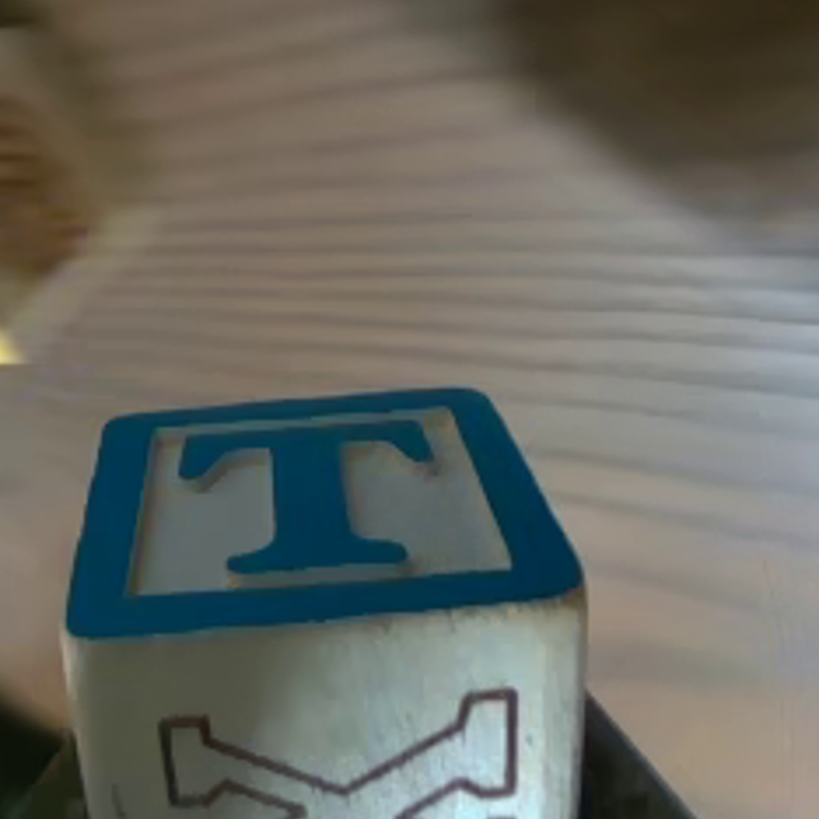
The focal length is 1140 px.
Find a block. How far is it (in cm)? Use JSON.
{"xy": [323, 621], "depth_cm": 6.4}
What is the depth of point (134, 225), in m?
0.153
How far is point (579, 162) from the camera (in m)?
0.104
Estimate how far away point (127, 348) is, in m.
0.181
